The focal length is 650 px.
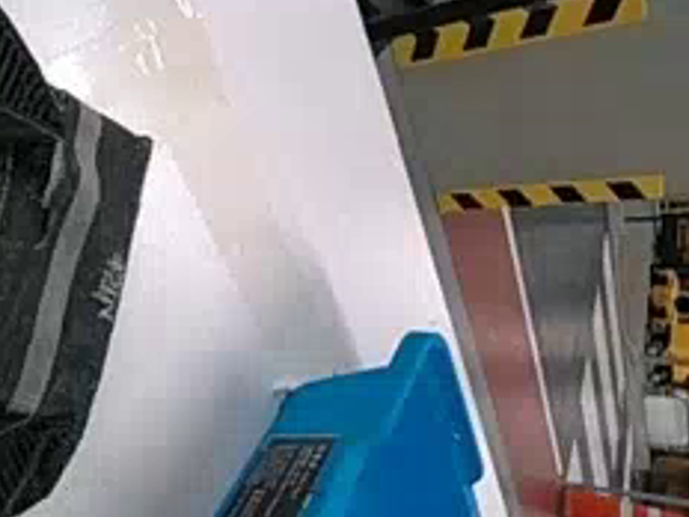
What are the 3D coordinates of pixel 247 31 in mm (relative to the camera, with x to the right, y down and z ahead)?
(-48, -111, 312)

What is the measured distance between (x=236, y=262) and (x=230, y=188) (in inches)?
1.36

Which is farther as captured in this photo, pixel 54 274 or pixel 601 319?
pixel 601 319

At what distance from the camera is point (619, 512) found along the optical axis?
4.670m

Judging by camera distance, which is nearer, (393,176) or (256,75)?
(256,75)

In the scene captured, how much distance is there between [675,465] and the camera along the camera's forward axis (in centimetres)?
938.2

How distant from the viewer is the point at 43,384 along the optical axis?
0.154 meters

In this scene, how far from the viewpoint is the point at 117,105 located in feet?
0.781

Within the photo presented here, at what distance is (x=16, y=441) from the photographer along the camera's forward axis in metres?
0.136

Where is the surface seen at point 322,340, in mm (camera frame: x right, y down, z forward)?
(-13, 46, 361)

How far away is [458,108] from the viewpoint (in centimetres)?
245.1

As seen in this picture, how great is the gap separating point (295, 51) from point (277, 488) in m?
0.225

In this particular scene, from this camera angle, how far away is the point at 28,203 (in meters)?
0.152

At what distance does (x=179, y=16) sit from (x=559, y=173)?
2337 millimetres

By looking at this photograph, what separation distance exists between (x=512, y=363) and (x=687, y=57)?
2122 millimetres

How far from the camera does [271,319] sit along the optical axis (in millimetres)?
319

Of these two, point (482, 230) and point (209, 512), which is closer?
point (209, 512)
